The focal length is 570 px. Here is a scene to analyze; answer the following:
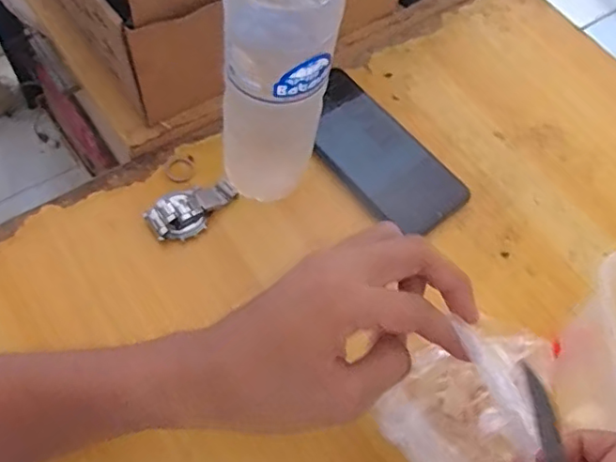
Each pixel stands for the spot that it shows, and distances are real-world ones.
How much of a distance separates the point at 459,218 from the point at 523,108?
13.3 cm

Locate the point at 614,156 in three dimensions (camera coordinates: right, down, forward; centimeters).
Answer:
(25.7, -6.3, 49.5)

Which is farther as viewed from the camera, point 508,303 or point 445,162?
point 445,162

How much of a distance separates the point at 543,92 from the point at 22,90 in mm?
1152

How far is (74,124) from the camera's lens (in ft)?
3.865

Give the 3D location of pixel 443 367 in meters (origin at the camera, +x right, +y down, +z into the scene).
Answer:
(0.081, 0.082, 0.347)

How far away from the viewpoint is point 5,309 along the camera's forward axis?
1.254ft

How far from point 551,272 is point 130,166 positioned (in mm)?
333

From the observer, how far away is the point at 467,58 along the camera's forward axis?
1.753 ft

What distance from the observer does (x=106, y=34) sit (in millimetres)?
418

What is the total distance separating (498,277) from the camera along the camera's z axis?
1.422 feet

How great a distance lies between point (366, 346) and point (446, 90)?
0.301 meters

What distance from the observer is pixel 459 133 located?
497 mm

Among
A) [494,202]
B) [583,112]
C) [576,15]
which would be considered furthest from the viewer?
[576,15]

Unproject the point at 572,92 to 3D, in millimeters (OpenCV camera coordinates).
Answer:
(236, -124, 527)

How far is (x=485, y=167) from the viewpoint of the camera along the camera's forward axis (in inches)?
19.03

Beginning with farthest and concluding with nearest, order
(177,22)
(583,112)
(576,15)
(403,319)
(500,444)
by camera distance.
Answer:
(576,15), (583,112), (177,22), (500,444), (403,319)

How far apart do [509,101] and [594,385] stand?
0.272 m

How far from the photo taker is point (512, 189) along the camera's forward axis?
0.476 m

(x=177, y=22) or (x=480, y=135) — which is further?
(x=480, y=135)

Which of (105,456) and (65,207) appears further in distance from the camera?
(65,207)

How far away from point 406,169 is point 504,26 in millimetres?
210

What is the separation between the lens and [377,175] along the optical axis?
45.4 cm
